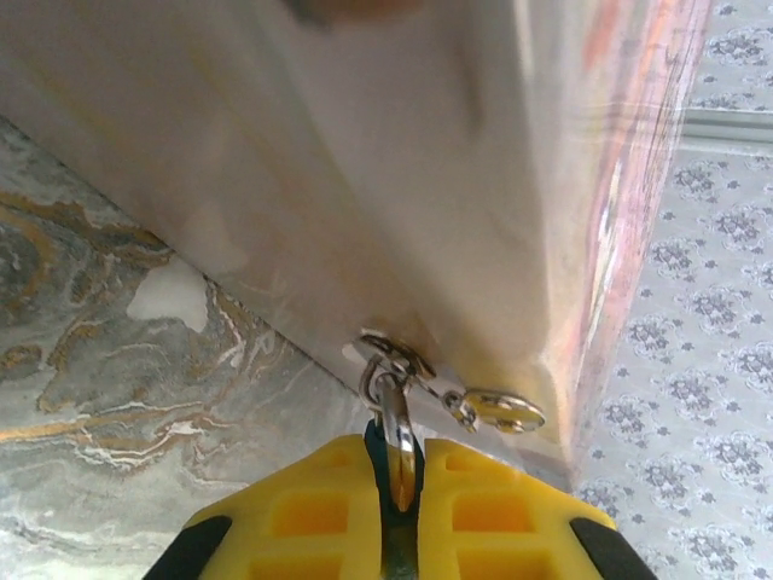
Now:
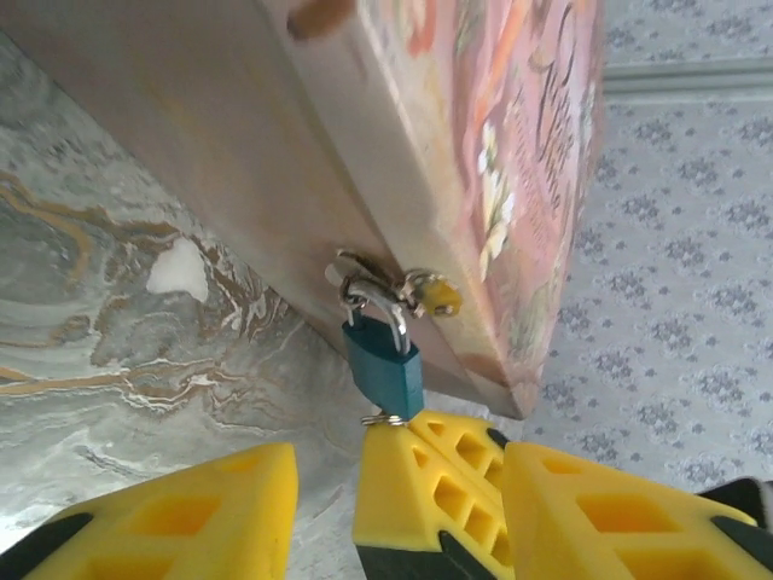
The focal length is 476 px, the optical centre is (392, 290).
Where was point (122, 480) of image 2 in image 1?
[61, 557]
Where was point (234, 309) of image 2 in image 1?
[237, 343]
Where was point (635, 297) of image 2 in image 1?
[656, 349]
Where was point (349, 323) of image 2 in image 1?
moved
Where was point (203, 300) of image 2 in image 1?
[199, 330]
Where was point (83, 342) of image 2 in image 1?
[29, 381]
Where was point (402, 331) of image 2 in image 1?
moved
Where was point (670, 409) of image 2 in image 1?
[681, 472]
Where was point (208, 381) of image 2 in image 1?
[192, 429]
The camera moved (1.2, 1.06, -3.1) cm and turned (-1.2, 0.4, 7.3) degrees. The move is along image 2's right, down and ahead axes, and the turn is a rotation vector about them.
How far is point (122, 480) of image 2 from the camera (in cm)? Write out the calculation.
Match in image 1: (61, 557)
Lens distortion: small
Without the rotation = (61, 557) rotated by (1.2, -0.4, -7.3) degrees = (96, 585)
Parallax in y = 585 - 480 = 105 px
Pixels from centre = 585 - 290 = 295 px
Depth = (focal length · move down - pixels from centre · move ahead) / parallax = (476 · 1.06 - 295 · (-3.1)) / 105 = (504.56 - (-914.5)) / 105 = 1419.06 / 105 = 13.5 cm
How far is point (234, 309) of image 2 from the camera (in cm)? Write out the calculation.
Match in image 1: (237, 343)
Lens distortion: small
Without the rotation = (237, 343) rotated by (1.2, -0.4, -7.3) degrees = (241, 353)
Parallax in y = 353 - 309 = 44 px
Pixels from centre = 353 - 290 = 63 px
Depth = (focal length · move down - pixels from centre · move ahead) / parallax = (476 · 1.06 - 63 · (-3.1)) / 44 = (504.56 - (-195.3)) / 44 = 699.86 / 44 = 15.9 cm
